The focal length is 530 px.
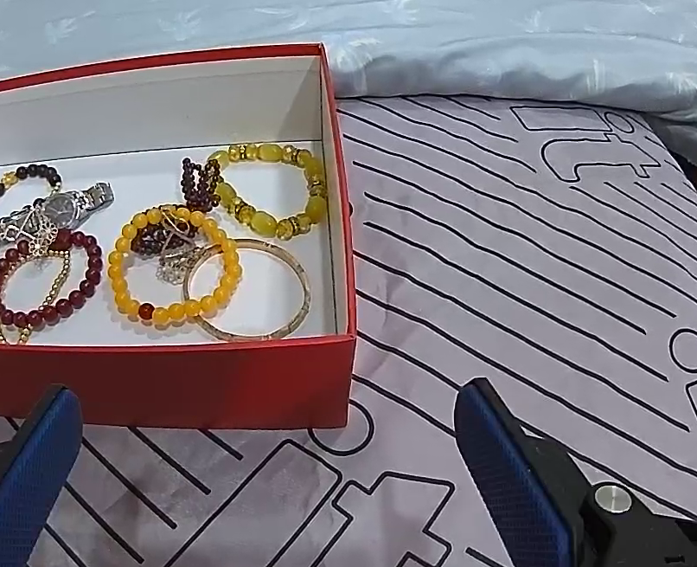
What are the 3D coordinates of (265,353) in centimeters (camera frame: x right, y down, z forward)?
(-2.4, 2.1, 15.7)

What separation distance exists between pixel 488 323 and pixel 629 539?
177 millimetres

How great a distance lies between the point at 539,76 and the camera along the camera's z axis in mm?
333

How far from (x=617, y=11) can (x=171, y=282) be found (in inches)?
17.73

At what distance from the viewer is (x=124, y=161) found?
0.991 feet

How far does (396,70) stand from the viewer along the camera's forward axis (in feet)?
1.06

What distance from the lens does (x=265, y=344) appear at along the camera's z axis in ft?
0.51

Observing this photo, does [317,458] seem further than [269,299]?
No

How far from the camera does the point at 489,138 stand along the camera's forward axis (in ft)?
1.05

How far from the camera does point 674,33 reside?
39.7cm

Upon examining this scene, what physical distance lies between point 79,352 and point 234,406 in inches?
2.38

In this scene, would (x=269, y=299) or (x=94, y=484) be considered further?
(x=269, y=299)

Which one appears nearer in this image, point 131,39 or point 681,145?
point 131,39

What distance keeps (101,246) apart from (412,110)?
0.21m

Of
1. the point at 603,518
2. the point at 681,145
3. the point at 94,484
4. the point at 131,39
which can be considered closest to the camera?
the point at 603,518

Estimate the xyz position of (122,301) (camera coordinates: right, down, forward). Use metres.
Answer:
(-0.103, 0.009, 0.230)

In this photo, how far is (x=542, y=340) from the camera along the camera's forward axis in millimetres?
234

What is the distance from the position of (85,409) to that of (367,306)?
0.426ft

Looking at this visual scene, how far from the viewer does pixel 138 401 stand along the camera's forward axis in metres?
0.18

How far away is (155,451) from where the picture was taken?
0.20m

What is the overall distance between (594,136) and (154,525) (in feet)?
1.13

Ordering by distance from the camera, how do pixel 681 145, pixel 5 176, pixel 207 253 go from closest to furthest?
pixel 207 253, pixel 5 176, pixel 681 145

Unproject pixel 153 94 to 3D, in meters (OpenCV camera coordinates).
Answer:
(-0.109, -0.108, 0.278)
